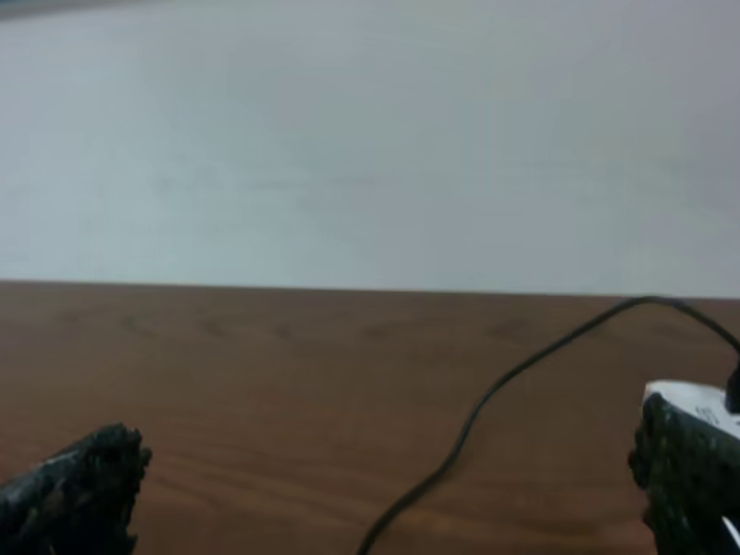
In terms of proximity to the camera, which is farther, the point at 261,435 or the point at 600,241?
the point at 600,241

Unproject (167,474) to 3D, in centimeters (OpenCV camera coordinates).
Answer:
(-15.3, 14.9, 37.7)

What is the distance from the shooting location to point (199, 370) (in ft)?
1.657

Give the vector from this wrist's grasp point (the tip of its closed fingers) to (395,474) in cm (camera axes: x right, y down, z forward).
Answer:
(1.9, 10.7, 26.6)

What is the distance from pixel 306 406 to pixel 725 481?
39.5 cm

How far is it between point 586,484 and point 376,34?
1.522 feet

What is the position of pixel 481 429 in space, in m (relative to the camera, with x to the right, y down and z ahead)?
(0.089, 0.121, 0.397)

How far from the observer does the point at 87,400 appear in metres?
0.471

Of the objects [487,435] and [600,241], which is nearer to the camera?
[487,435]

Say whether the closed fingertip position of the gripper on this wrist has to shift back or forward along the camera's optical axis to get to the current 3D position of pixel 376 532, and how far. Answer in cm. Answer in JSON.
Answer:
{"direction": "forward", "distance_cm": 22.2}

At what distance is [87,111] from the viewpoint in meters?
0.627

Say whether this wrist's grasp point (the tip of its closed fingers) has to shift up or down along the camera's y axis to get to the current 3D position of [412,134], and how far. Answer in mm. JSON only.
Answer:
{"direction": "up", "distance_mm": 195}

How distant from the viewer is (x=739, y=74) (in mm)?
477

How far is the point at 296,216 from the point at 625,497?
45.6 centimetres

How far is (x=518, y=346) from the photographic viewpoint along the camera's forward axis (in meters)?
0.505

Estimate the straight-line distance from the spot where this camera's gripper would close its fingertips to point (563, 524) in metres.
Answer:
0.277

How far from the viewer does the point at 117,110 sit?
618mm

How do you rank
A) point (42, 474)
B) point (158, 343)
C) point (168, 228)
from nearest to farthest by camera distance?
point (42, 474), point (158, 343), point (168, 228)

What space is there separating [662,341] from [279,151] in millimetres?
464

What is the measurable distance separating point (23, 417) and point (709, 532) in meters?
0.534

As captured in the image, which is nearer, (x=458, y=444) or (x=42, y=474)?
(x=42, y=474)

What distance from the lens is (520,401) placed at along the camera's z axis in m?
0.426

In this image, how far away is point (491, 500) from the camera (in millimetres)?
334

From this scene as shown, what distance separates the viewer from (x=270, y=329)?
573 mm

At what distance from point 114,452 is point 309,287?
1.910 ft

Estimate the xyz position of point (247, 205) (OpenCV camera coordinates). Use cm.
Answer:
(-15.6, -9.1, 63.6)

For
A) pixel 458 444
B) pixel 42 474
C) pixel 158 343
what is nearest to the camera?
pixel 42 474
